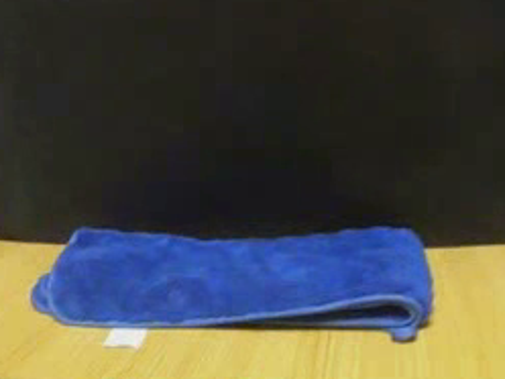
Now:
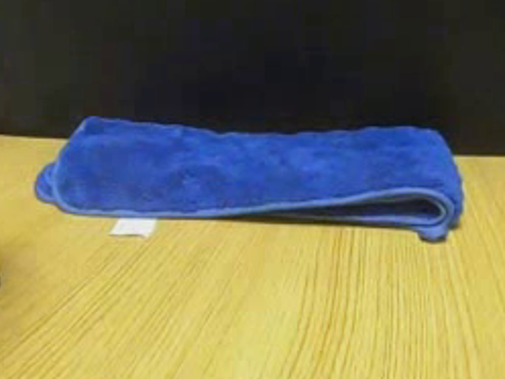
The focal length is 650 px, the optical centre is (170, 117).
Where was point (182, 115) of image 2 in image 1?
[168, 219]
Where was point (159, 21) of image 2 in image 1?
[142, 133]
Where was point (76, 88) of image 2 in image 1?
[66, 195]
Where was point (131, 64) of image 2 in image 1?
[117, 173]
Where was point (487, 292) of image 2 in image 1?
out of view
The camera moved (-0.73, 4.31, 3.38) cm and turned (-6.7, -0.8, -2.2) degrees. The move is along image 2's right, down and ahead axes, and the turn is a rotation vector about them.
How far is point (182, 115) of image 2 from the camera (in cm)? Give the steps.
In image 1: (168, 219)
Lens distortion: too large to triangulate
Estimated depth: about 61.4 cm
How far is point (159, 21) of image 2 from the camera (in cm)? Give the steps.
In image 1: (142, 133)
Lens distortion: too large to triangulate
Estimated depth: about 58.7 cm
